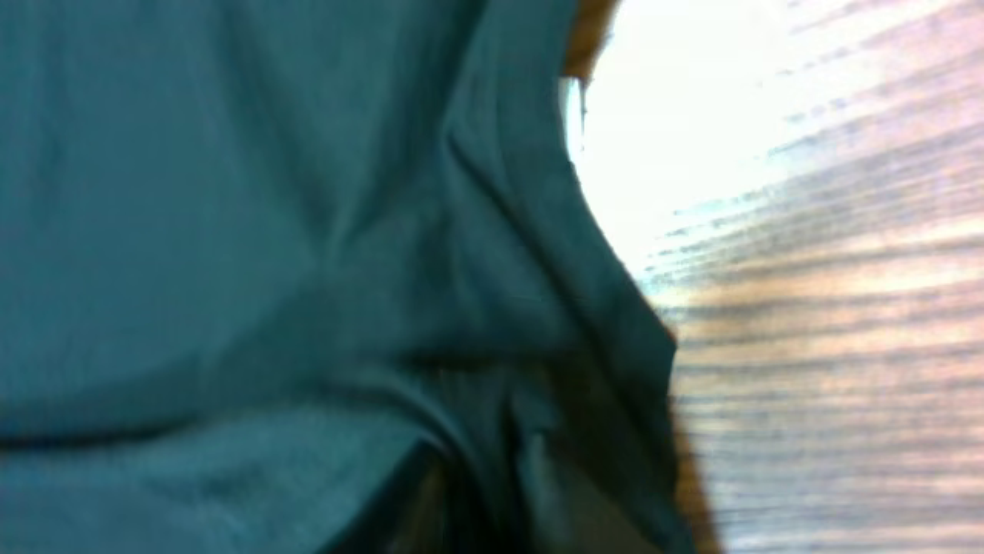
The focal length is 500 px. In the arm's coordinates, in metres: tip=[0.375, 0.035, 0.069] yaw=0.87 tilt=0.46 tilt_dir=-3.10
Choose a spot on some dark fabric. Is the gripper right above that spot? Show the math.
Dark fabric: at (335, 345)
Where the gripper would land: (560, 362)
Offset right in the image ~ -0.088 m
Offset up in the image ~ -0.002 m
Image right, in the arm's axes = (cos(yaw), sin(yaw)) = (cos(0.87), sin(0.87)) = (0.645, 0.764)
Image up, in the arm's axes = (-sin(yaw), cos(yaw)) = (-0.764, 0.645)
Move = offset right * image right + offset up * image up = -0.088 * (0.645, 0.764) + (-0.002) * (-0.764, 0.645) = (-0.055, -0.069) m
New position = tip + move = (0.375, 0.035) + (-0.055, -0.069) = (0.320, -0.034) m
Length of the move = sqrt((-0.055)**2 + (-0.069)**2) = 0.088 m
Lined up (within 0.02 m)? 0.088 >= 0.02, so no
